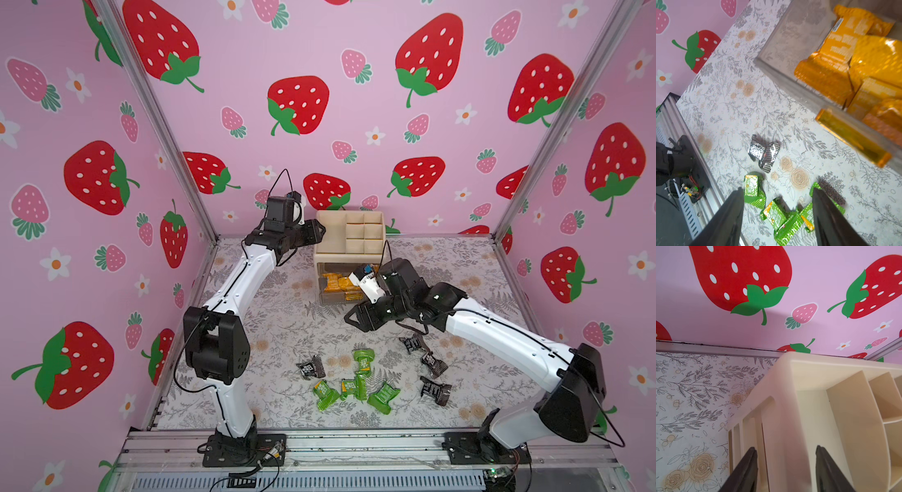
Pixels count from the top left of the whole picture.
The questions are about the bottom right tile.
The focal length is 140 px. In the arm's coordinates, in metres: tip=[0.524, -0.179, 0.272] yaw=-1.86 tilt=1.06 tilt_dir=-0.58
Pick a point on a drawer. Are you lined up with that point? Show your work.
Drawer: at (809, 373)
Going straight down, the gripper lands at: (788, 451)
Gap right in the picture ≈ 0.014 m
Gap up in the picture ≈ 0.054 m
Picture right, in the arm's axes = (cos(yaw), sin(yaw)) = (cos(-1.86), sin(-1.86)) = (-0.285, -0.958)
Picture up, in the arm's axes = (-sin(yaw), cos(yaw)) = (0.958, -0.285)
Move = gap right · picture right + gap up · picture up = 0.014 · (-0.285, -0.958) + 0.054 · (0.958, -0.285) = (0.048, -0.029) m
Goal = tip + move = (0.524, -0.179) + (0.048, -0.029) = (0.572, -0.208) m
Distance to move = √(0.048² + (-0.029)²) = 0.056 m
Lined up (within 0.02 m)? 0.056 ≥ 0.02, so no
